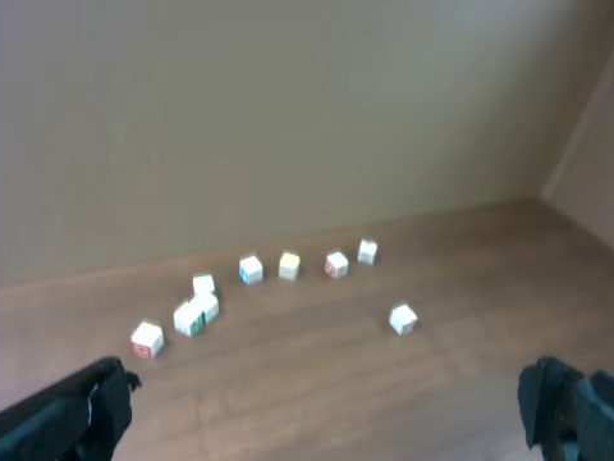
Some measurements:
camera-to-spot at pixel 129,232 distance - 0.693 m.
the spot at pixel 362,122 distance from the spot at pixel 120,81 - 0.381 m.
deeper object, the spot at pixel 215,377 vs the spot at pixel 511,28 - The spot at pixel 511,28.
